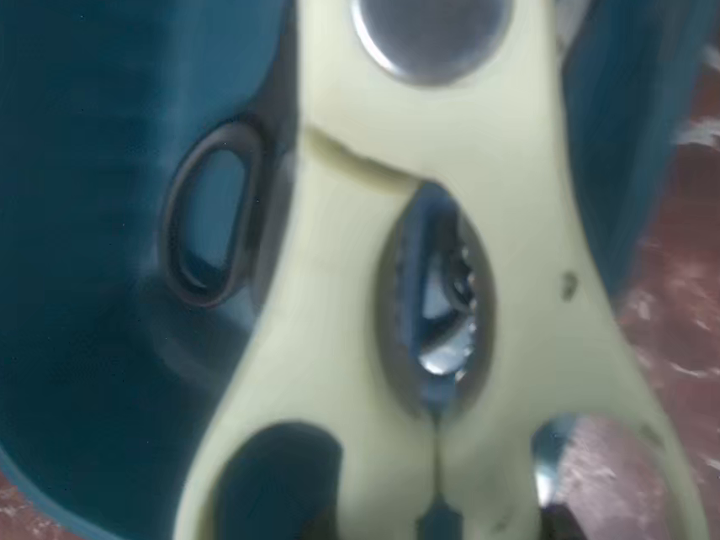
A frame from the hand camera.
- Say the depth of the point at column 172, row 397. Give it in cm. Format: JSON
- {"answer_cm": 22.0}
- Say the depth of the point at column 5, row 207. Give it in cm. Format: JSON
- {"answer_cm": 17.0}
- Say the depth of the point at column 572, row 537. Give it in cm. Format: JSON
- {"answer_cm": 8.3}
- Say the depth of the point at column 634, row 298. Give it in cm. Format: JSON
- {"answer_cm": 17.8}
